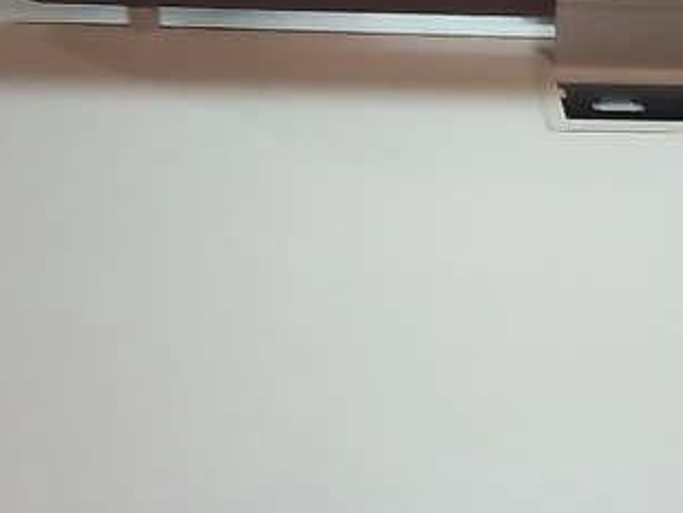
Could you tell me how far apart the point at (12, 392) and the point at (197, 423) really are? Report lengths in inches. That's roughly 3.4 inches.
Would you say the point at (12, 392) lies more than 40 inches from where the camera is? No.
Which is nearer to the camera, would you say: the point at (197, 423) or the point at (655, 250)? Pretty sure it's the point at (197, 423).
Compare the depth of the point at (60, 189) and the point at (122, 452); which is closer to the camera? Closer: the point at (122, 452)
Determine whether the point at (270, 109) is positioned farther from the camera than the point at (62, 445). Yes.
how far away is the point at (655, 250) from the point at (122, 452)
Report lengths in inches. Straight line: 11.5 inches.
What's the distance between the point at (62, 445) and the point at (270, 109)? Report lengths in inches. That's roughly 12.3 inches.
